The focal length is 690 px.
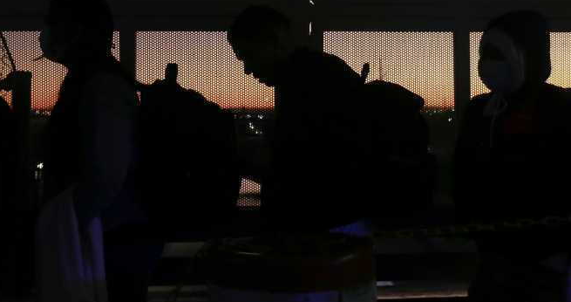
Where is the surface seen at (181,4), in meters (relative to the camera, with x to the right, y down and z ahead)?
(-0.70, -0.98, 4.55)

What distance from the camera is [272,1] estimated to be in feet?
15.1

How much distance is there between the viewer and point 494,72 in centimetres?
247

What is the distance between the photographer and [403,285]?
502 cm

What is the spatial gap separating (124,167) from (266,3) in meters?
2.46

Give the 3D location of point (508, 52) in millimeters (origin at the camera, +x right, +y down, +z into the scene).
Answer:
(776, -343, 2420)

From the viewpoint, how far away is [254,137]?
4.67 meters

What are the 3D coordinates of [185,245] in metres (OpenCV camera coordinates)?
(-0.70, 0.65, 4.81)

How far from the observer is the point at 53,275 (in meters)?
2.47

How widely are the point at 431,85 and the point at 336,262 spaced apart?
10.8ft

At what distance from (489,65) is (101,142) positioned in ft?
4.57

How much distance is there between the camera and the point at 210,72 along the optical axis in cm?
461

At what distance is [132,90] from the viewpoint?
2.48 m

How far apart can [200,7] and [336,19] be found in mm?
926

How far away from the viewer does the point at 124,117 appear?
2.40 m

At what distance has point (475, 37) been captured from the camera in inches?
190
